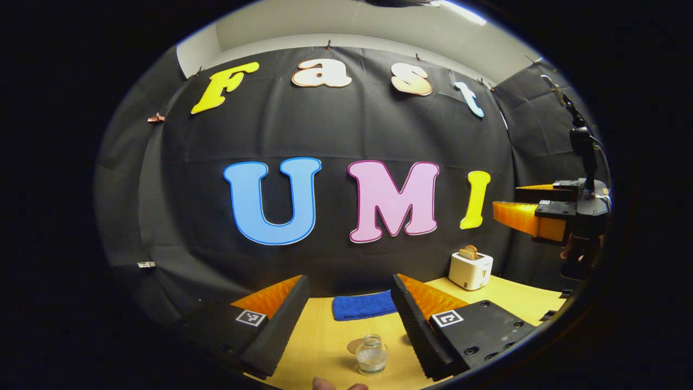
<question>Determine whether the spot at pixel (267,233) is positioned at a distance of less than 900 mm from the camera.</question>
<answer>Yes</answer>
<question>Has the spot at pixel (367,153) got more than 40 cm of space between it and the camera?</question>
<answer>Yes</answer>
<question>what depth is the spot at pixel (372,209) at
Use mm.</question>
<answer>584 mm</answer>
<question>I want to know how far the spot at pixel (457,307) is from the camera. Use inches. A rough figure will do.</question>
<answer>3 in</answer>
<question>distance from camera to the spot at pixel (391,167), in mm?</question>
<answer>593 mm</answer>
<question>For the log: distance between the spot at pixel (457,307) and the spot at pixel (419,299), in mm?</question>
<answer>31 mm</answer>
